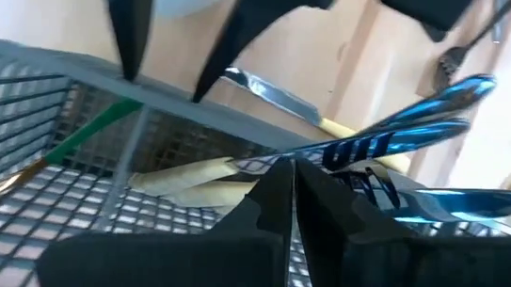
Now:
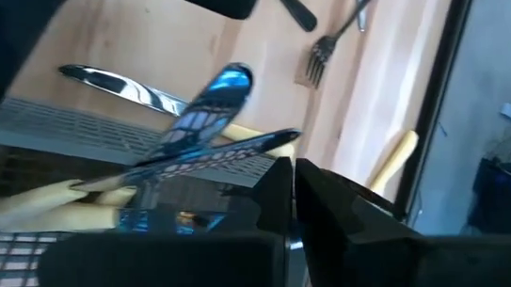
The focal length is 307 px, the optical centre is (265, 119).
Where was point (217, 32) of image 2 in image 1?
[347, 40]
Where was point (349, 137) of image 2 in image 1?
[469, 157]
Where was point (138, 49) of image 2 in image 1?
[276, 54]
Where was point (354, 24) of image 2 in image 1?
[488, 35]
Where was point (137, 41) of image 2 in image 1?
[276, 47]
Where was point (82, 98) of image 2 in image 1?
[226, 96]
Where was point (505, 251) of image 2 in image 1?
on the gripper
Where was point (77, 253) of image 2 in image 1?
on the gripper
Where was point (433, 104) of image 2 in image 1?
out of view
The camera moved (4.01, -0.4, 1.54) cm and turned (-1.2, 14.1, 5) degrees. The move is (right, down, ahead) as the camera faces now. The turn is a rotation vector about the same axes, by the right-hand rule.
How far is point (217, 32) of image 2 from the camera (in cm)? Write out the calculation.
Match in image 1: (347, 40)
Lens distortion: small
Corrected for the turn = (347, 40) rotated by (1.2, -14.1, -5) degrees = (263, 32)
Disparity in x = 263 - 217 = 46 px
Pixels from centre = 263 - 265 = -2 px
Depth = (focal length · move right - pixels from centre · move ahead) / disparity = (307 · 4.01 - (-2) · 1.54) / 46 = (1231.07 - (-3.08)) / 46 = 1234.15 / 46 = 26.8 cm
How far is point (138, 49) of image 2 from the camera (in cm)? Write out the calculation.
Match in image 1: (276, 54)
Lens distortion: small
Corrected for the turn = (276, 54) rotated by (1.2, -14.1, -5) degrees = (193, 48)
Disparity in x = 193 - 138 = 55 px
Pixels from centre = 193 - 265 = -72 px
Depth = (focal length · move right - pixels from centre · move ahead) / disparity = (307 · 4.01 - (-72) · 1.54) / 55 = (1231.07 - (-110.88)) / 55 = 1341.95 / 55 = 24.4 cm
